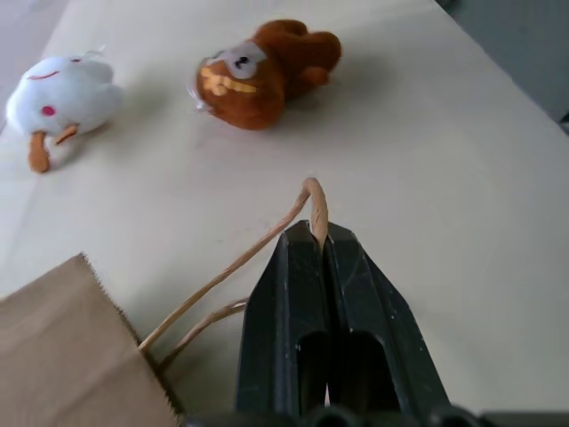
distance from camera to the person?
There isn't a person in this view.
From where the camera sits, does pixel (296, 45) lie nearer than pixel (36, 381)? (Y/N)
N
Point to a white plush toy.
(62, 96)
